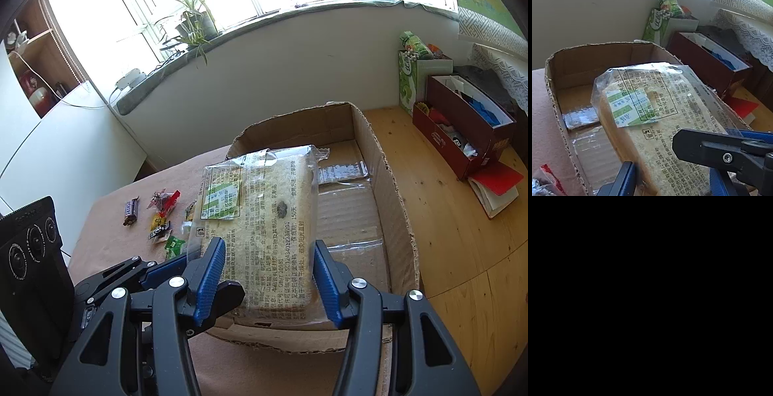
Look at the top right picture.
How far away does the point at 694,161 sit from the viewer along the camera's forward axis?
0.302ft

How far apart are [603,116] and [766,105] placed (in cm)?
136.1

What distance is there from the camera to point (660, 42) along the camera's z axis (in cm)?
83.6

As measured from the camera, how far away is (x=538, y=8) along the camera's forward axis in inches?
21.80

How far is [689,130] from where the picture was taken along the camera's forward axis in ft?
0.313

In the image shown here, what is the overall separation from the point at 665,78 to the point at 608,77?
4.0cm

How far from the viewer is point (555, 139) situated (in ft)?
0.696

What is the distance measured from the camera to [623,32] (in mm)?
832

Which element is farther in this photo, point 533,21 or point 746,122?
point 746,122

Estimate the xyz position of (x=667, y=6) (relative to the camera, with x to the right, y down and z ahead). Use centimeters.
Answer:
(5.2, -37.5, 77.6)

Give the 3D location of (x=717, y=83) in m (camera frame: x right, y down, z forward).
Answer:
(0.236, -0.057, 0.726)

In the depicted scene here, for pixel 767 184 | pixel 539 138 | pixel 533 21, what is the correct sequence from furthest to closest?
pixel 533 21 > pixel 539 138 > pixel 767 184

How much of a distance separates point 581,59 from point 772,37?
976 millimetres

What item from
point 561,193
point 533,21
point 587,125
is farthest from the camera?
point 533,21

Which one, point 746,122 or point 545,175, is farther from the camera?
point 746,122

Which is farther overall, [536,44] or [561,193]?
[536,44]

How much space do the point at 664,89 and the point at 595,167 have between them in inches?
4.75

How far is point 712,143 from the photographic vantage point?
8.7cm

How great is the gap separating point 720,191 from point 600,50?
257 millimetres

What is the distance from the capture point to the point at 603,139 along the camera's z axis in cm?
22.9

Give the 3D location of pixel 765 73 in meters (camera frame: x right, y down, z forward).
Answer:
(0.723, -0.169, 1.173)

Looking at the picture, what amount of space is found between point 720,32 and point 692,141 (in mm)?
1041

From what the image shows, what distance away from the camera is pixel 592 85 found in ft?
0.987
